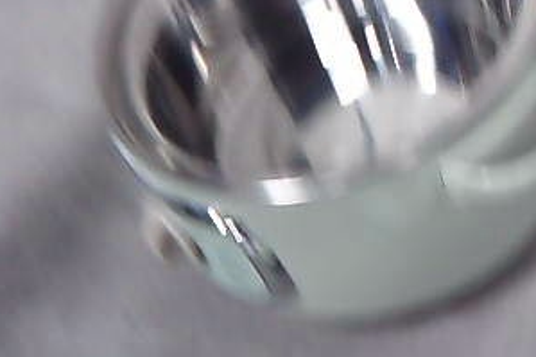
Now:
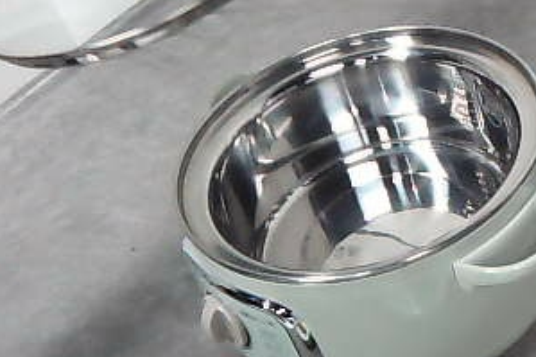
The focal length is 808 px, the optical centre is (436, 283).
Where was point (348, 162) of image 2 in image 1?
[314, 32]
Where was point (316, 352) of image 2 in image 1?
[285, 278]
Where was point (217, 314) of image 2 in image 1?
[167, 235]
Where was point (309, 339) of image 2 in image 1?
[275, 264]
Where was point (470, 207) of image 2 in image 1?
[463, 84]
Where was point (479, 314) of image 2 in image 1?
[473, 230]
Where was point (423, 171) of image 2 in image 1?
[406, 40]
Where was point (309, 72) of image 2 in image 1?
out of view
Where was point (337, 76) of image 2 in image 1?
out of view
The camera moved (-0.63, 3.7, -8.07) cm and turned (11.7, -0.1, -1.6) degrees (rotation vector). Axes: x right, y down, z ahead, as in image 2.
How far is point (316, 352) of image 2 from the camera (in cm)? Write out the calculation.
In image 1: (285, 278)
Lens distortion: small
Without the rotation = (285, 278) rotated by (-11.7, 0.1, 1.6) degrees = (281, 441)
Parallax in y = 441 - 352 = 89 px
Pixels from centre = 441 - 283 = 158 px
Depth = (focal length · move down - pixels from centre · move ahead) / parallax = (808 · 3.7 - 158 · (-8.07)) / 89 = (2989.6 - (-1275.06)) / 89 = 4264.66 / 89 = 47.9 cm
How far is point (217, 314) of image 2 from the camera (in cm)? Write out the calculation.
In image 1: (167, 235)
Lens distortion: small
Without the rotation = (167, 235) rotated by (-11.7, 0.1, 1.6) degrees = (166, 393)
Parallax in y = 393 - 314 = 79 px
Pixels from centre = 393 - 283 = 110 px
Depth = (focal length · move down - pixels from centre · move ahead) / parallax = (808 · 3.7 - 110 · (-8.07)) / 79 = (2989.6 - (-887.7)) / 79 = 3877.3 / 79 = 49.1 cm
